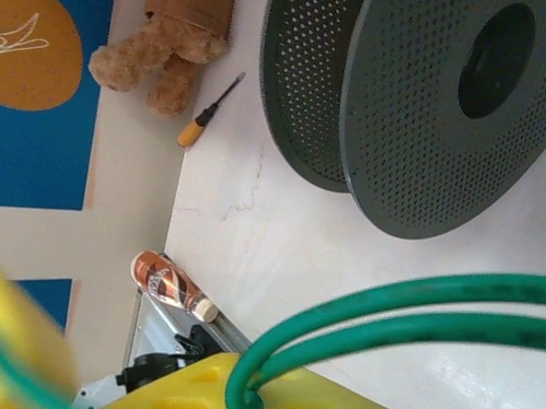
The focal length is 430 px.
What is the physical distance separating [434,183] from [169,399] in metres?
0.204

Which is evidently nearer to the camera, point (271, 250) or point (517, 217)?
point (517, 217)

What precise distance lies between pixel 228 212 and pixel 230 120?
12.5 centimetres

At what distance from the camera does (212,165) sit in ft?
2.023

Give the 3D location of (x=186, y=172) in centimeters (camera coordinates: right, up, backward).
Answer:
(-13.7, 5.1, -67.4)

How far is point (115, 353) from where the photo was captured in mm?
807

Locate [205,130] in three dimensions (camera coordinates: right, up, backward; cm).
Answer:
(-10.1, 10.9, -63.9)

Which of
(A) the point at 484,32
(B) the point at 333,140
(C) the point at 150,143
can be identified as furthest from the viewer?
(C) the point at 150,143

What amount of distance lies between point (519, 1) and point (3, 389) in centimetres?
24.4

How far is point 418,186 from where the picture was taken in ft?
0.759

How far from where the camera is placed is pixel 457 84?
0.213 m

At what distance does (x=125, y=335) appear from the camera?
804 millimetres

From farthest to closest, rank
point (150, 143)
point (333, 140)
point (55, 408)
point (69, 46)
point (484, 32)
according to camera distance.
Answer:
point (150, 143), point (69, 46), point (333, 140), point (484, 32), point (55, 408)

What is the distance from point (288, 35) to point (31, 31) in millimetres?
497

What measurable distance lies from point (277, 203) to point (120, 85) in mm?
269

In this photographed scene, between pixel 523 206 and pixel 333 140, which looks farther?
pixel 523 206

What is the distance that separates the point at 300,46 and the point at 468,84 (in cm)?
9.0

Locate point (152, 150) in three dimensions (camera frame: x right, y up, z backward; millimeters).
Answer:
(-203, 91, -714)

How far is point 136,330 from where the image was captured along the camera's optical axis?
786 mm

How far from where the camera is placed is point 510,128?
25.6 centimetres

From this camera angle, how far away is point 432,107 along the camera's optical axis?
8.19 inches

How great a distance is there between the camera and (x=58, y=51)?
0.585m

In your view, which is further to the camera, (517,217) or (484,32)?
(517,217)
